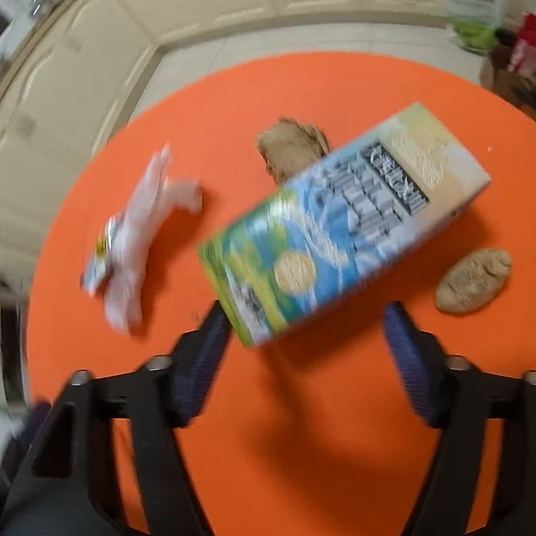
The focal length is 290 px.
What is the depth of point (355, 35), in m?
1.04
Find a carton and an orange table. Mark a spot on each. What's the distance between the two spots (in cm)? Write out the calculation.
Carton: at (341, 223), depth ≈ 9.7 cm
Orange table: at (309, 446), depth ≈ 11.1 cm
Offset in the image plane ≈ 10.6 cm
Depth offset = 11.1 - 9.7 = 1.4 cm
Distance = √(offset in the image plane² + depth offset²) = √(10.6² + 1.4²) = 10.7 cm
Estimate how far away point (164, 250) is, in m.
0.16
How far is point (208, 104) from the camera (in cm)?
18.6
